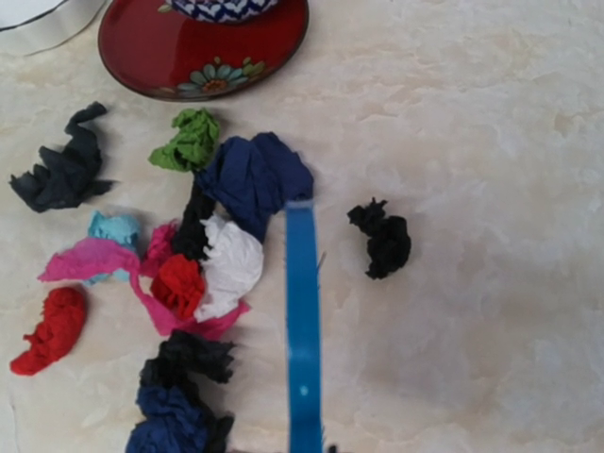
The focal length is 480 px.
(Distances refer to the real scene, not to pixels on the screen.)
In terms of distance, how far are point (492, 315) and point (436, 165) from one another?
0.337ft

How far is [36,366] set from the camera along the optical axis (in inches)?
9.95

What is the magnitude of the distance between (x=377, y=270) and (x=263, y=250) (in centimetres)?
6.8

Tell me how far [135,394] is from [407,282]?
16.8 centimetres

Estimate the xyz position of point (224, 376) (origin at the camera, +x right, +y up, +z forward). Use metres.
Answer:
(-0.038, -0.078, 0.244)

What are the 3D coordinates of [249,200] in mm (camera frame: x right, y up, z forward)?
(-28, 15, 276)

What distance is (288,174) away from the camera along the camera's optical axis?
0.288 metres

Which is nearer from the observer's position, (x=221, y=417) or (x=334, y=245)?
(x=221, y=417)

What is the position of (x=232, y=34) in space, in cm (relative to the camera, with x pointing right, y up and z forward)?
(-4.8, 14.4, 34.4)

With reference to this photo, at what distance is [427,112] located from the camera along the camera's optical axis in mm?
324

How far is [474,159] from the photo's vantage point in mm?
309

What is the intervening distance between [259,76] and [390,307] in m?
0.173

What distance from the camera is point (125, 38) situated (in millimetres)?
341

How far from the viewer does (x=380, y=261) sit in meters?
0.269

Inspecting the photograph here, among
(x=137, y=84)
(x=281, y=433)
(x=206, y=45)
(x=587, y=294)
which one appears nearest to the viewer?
(x=281, y=433)

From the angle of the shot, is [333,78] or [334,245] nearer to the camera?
[334,245]

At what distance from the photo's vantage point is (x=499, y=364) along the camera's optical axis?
0.257 meters

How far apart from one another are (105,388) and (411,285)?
0.186 m

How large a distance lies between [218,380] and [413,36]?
11.20 inches

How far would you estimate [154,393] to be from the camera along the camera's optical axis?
0.688 ft

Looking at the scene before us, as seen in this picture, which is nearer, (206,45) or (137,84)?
(137,84)

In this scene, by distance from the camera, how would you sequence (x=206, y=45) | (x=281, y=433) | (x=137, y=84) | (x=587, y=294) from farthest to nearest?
(x=206, y=45) → (x=137, y=84) → (x=587, y=294) → (x=281, y=433)

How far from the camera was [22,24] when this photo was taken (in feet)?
1.020
